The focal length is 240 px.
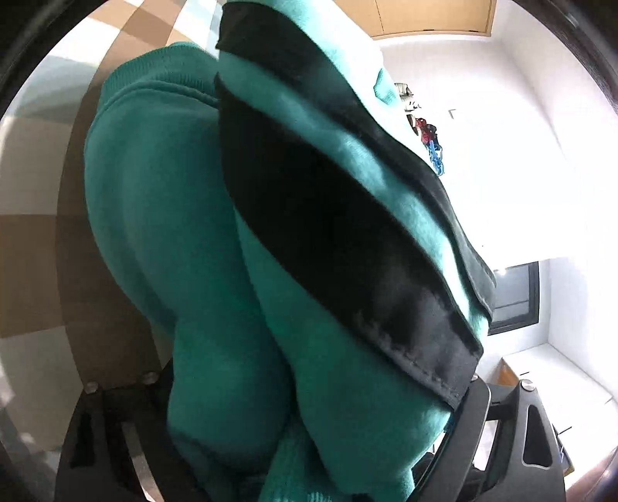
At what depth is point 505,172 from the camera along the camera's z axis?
116.8 cm

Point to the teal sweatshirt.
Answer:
(162,232)

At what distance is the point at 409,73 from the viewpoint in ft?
3.950
